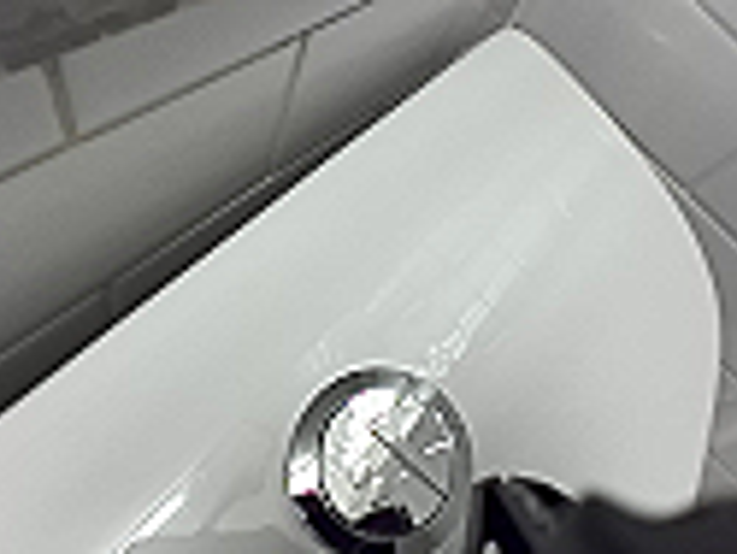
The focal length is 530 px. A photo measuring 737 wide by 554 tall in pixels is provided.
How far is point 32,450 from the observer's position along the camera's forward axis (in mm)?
184

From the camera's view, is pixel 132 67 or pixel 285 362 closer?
pixel 132 67

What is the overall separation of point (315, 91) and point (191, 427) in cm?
16.1

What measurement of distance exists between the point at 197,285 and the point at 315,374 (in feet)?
0.20

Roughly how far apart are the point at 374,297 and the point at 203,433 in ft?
0.31

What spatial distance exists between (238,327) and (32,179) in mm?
91

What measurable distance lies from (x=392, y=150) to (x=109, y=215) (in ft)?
0.47

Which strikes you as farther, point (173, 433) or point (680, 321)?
point (680, 321)

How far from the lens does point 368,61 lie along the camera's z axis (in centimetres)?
27.9

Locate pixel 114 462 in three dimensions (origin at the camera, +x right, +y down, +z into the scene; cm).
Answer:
(-8.9, 6.6, 19.1)

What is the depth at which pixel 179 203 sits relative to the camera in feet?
0.78

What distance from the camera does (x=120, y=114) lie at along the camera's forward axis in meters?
0.17

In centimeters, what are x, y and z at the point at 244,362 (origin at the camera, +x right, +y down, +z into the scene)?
(-5.0, 3.5, 21.9)

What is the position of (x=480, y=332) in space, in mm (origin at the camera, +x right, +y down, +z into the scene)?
(57, 28, 261)

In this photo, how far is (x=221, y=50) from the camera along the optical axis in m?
0.18

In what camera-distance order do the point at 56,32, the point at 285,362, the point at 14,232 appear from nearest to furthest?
the point at 56,32 → the point at 14,232 → the point at 285,362

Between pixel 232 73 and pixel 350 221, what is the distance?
88 millimetres

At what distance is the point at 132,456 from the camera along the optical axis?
0.637 feet

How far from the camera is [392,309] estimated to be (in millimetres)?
250

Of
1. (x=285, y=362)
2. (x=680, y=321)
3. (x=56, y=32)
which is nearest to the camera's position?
(x=56, y=32)

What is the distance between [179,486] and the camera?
196 mm

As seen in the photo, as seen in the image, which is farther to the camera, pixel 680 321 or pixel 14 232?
pixel 680 321

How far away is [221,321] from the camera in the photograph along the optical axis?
0.729 ft
